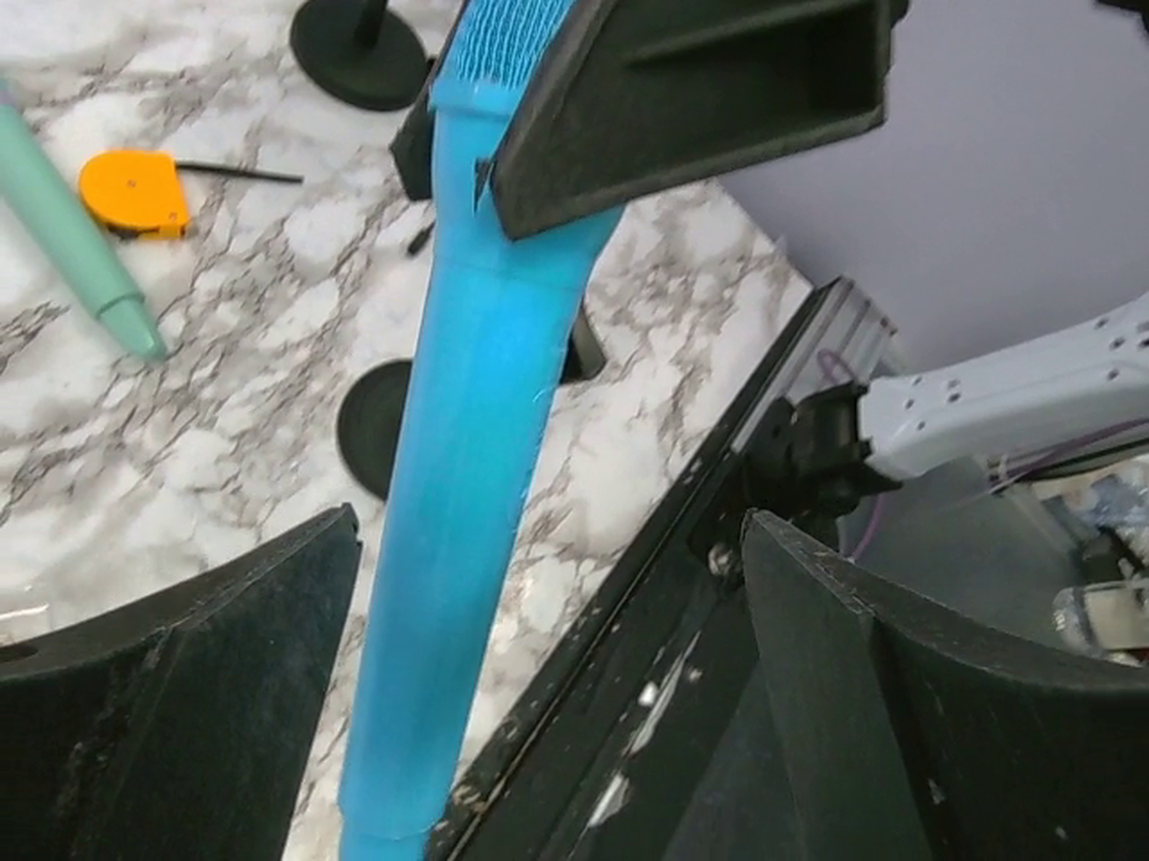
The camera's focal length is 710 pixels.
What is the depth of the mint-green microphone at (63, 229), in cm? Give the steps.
True span ≈ 3.2 cm
Endpoints: (39, 246), (87, 214)
Apparent span = √((87 - 39)² + (246 - 214)²) = 58 px
Depth = focal length × true span / apparent span = 710 × 3.2 / 58 = 39.2 cm
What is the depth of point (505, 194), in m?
0.13
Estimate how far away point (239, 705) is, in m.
0.10
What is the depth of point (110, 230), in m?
0.44
